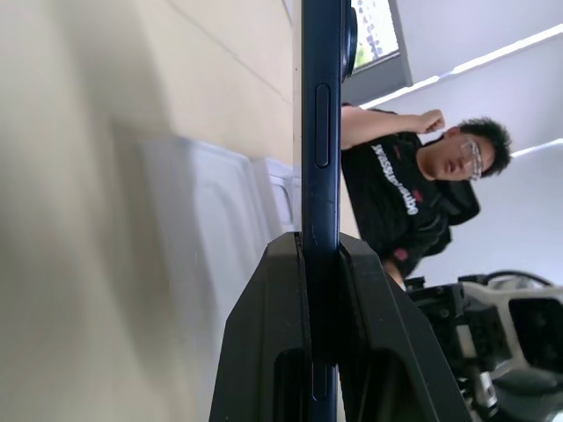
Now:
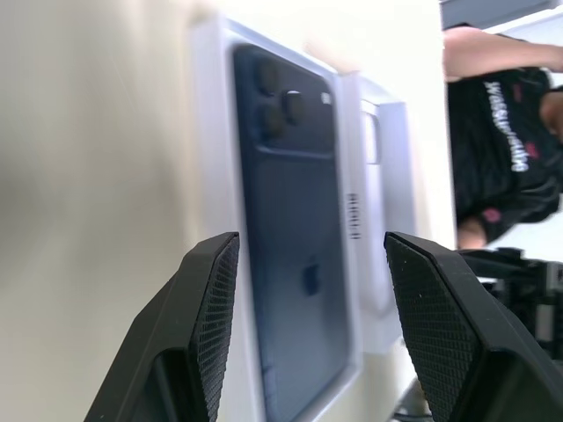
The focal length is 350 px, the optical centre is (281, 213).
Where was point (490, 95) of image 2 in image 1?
[378, 155]
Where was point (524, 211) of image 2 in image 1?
[425, 246]
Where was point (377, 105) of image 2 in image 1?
[283, 178]
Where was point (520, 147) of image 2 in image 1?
[408, 194]
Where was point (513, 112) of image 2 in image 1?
[397, 168]
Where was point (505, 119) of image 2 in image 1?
[392, 173]
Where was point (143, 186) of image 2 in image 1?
[121, 260]
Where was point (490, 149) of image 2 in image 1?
[387, 199]
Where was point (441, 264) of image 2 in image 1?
on the gripper
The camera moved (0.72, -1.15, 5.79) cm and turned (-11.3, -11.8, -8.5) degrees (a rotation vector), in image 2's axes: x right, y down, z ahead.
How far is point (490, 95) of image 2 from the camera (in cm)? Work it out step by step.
Match in image 1: (378, 155)
Lens distortion: small
Corrected for the turn = (378, 155) rotated by (11.3, 11.8, 8.5) degrees = (484, 95)
Disparity in x = 484 - 490 = -6 px, too small to triangulate
Depth by eye ~ 88.5 cm
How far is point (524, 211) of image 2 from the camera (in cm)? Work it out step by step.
Match in image 1: (425, 246)
Lens distortion: small
Corrected for the turn = (425, 246) rotated by (11.3, 11.8, 8.5) degrees = (515, 206)
Disparity in x = 515 - 524 = -9 px, too small to triangulate
Depth by eye ~ 91.3 cm
